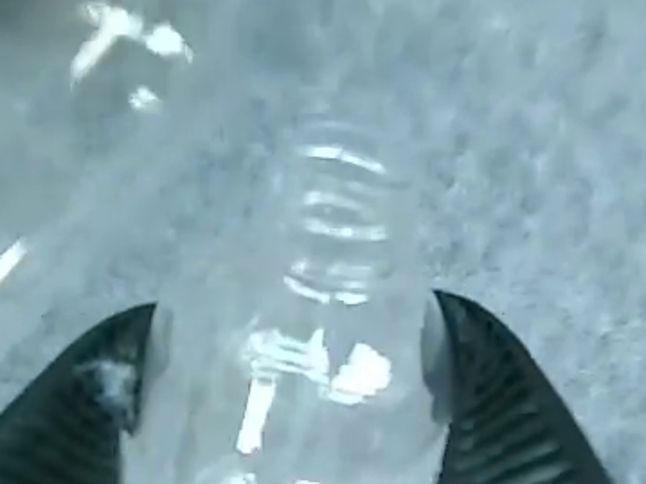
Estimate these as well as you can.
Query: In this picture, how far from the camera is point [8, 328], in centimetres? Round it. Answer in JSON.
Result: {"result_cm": 19}
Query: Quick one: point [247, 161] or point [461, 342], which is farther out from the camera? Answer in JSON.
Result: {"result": "point [247, 161]"}
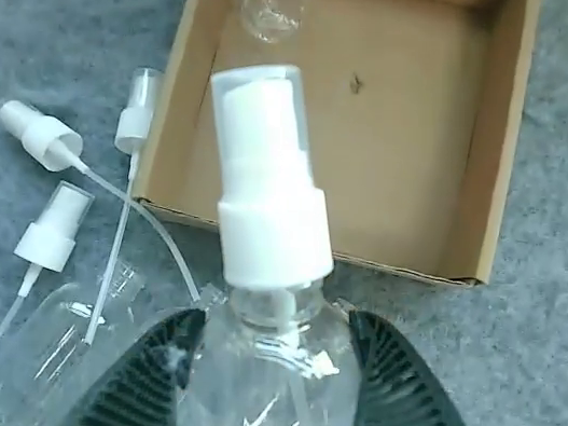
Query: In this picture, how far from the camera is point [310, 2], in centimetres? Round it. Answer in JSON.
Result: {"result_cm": 27}
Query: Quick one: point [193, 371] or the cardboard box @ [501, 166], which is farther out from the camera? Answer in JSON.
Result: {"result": "cardboard box @ [501, 166]"}
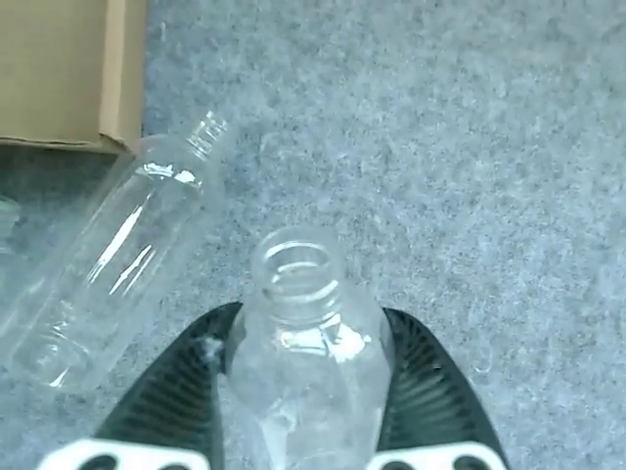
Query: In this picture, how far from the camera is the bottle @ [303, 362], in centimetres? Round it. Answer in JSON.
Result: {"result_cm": 10}
